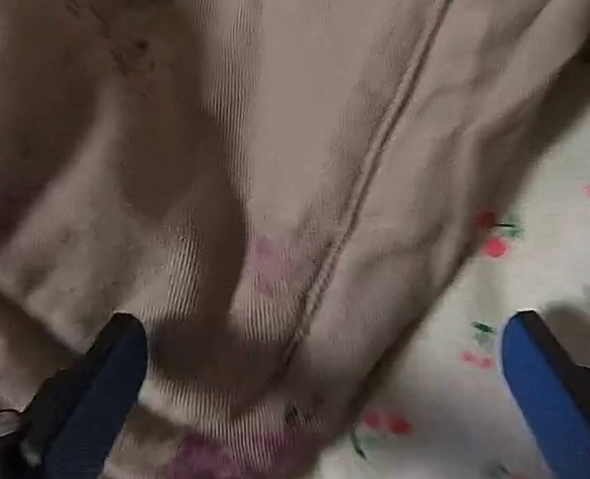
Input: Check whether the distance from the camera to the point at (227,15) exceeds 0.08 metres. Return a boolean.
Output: True
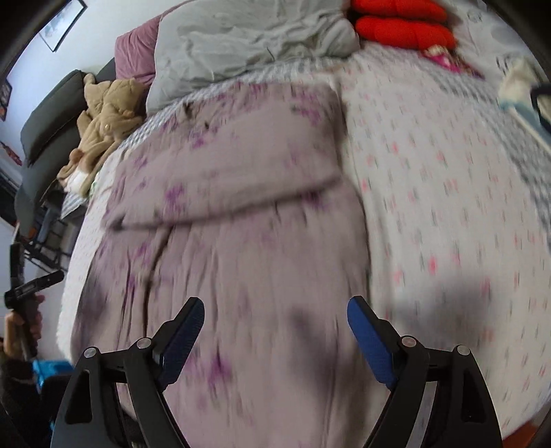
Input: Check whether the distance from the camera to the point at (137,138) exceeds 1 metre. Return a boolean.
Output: False
